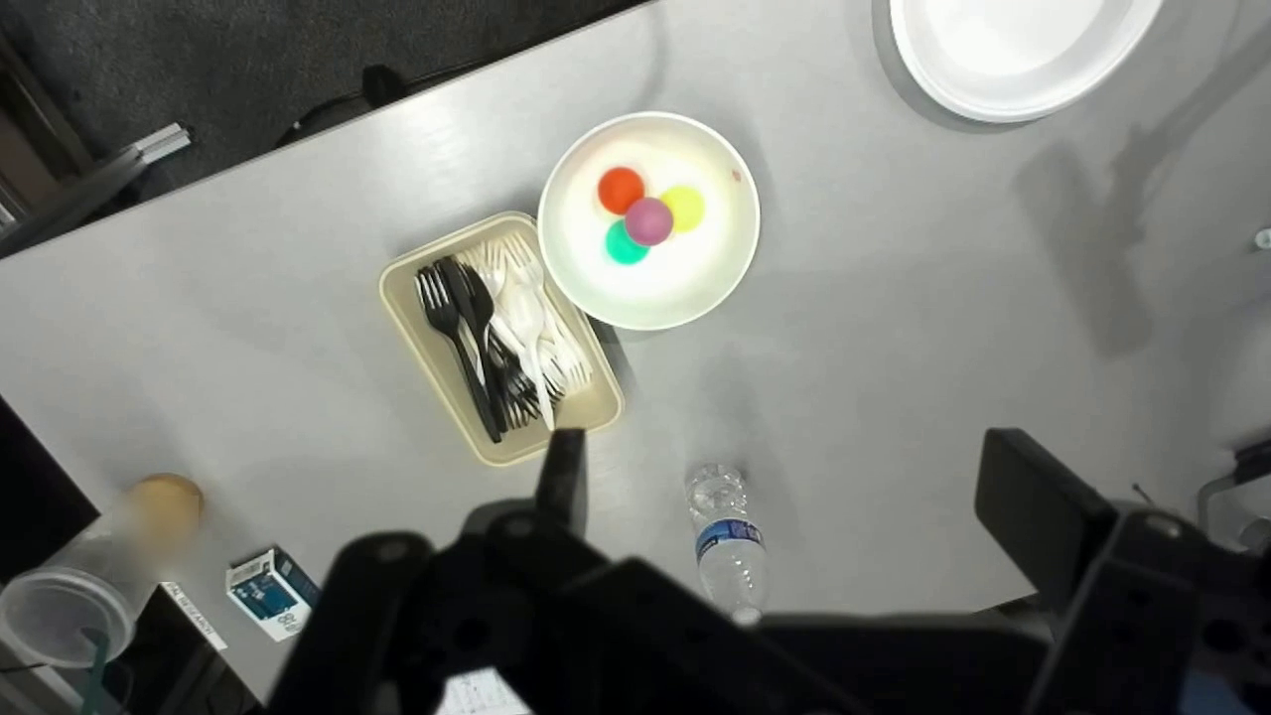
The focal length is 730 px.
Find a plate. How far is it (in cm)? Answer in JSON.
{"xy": [1008, 58], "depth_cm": 60.6}
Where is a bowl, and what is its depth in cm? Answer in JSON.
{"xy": [655, 294], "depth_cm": 64.3}
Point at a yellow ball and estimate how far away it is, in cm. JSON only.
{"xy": [681, 197], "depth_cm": 62.3}
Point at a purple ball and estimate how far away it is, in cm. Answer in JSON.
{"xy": [650, 219], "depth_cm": 60.1}
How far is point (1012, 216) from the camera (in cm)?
67.0
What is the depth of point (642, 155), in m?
0.616
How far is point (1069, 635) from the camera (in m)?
0.084
